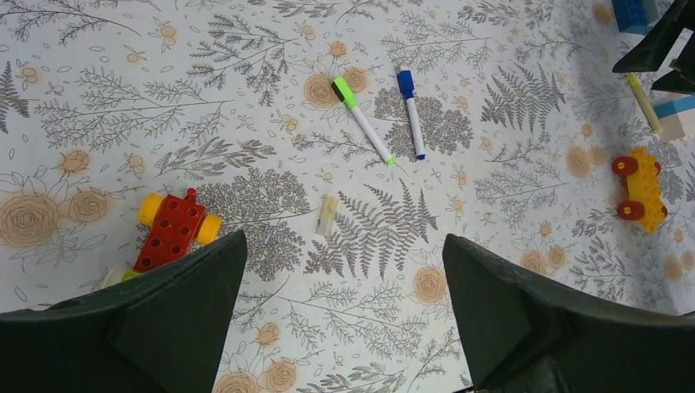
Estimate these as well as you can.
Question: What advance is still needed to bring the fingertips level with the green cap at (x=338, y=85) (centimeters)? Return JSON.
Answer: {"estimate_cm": 24.8}

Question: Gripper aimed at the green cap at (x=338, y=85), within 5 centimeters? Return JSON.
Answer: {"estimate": false}

